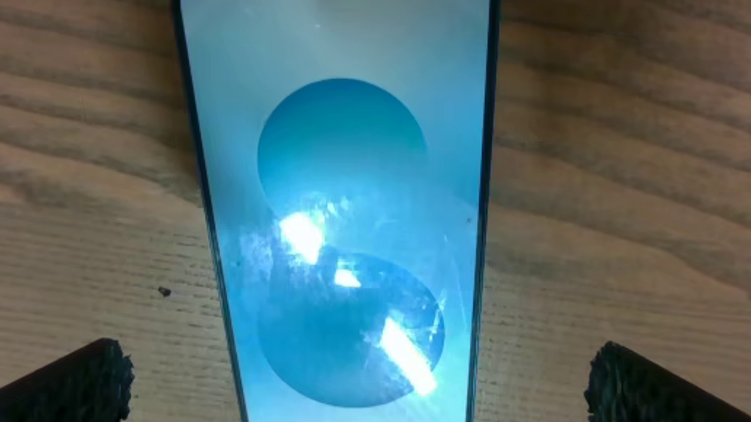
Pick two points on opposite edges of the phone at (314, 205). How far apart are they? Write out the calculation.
Physical size ≈ 7.4 cm
Opposite edges: (204, 205), (486, 205)
Size in pixels = 486 - 204 = 282 px
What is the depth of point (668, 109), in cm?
12.5
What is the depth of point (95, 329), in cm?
14.9
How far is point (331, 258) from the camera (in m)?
0.130
